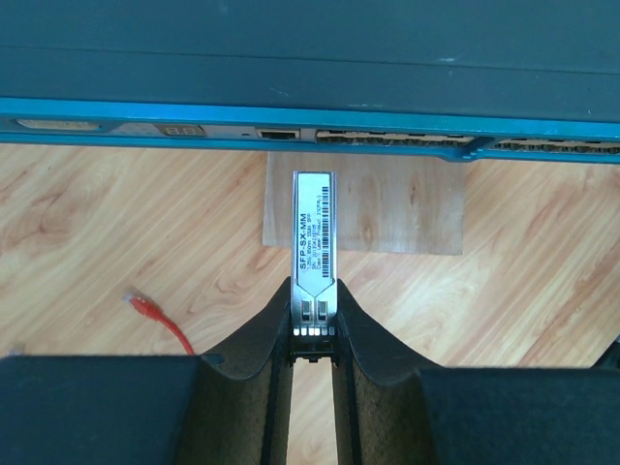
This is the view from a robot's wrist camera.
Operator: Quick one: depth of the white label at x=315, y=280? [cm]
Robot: 10.6 centimeters
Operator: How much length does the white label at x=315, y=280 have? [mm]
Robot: 35 millimeters
